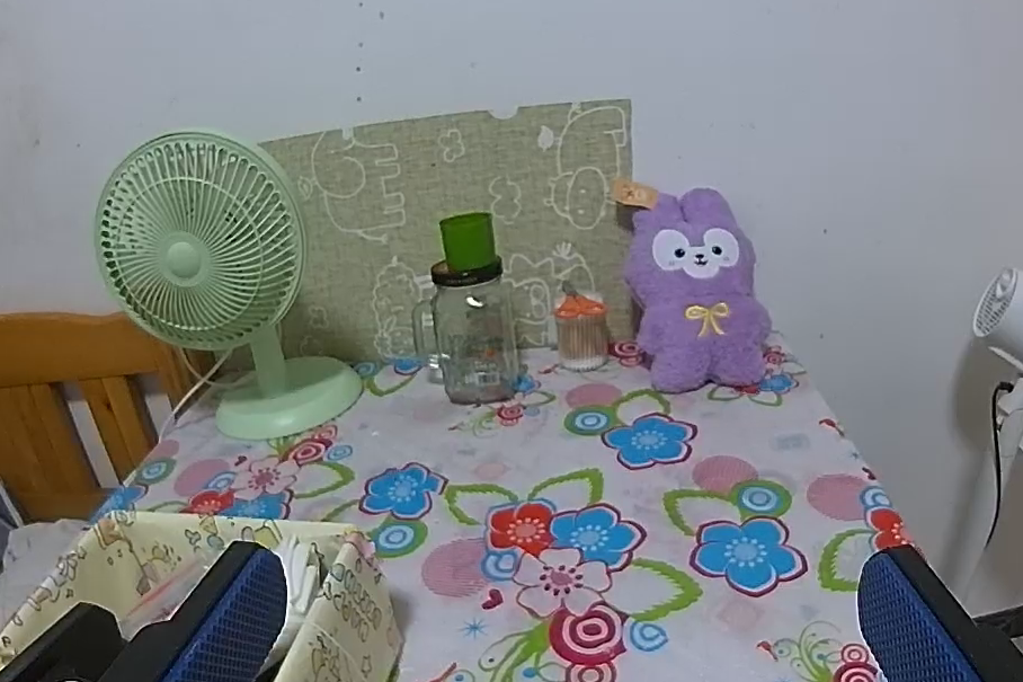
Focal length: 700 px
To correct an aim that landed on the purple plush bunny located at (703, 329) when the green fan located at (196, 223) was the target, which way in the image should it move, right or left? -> left
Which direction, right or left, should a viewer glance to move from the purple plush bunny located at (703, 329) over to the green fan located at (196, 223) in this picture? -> left
